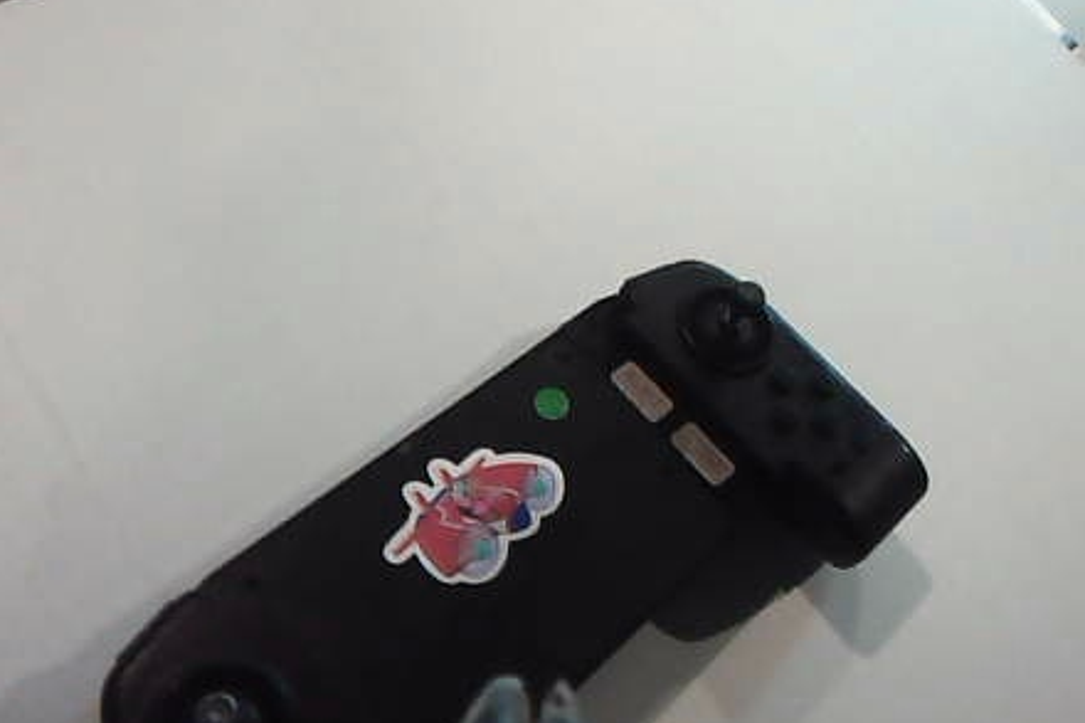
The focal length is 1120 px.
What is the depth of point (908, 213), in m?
0.435
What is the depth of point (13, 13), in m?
0.342
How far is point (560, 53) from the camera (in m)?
0.412
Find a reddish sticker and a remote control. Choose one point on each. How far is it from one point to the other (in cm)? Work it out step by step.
Reddish sticker: pixel (482, 504), depth ≈ 28.8 cm
Remote control: pixel (669, 462), depth ≈ 31.1 cm
Offset in the image plane ≈ 4.9 cm
Depth offset = 31.1 - 28.8 = 2.3 cm
Straight-line distance = sqrt(offset in the image plane^2 + depth offset^2) = sqrt(4.9^2 + 2.3^2) = 5.4 cm
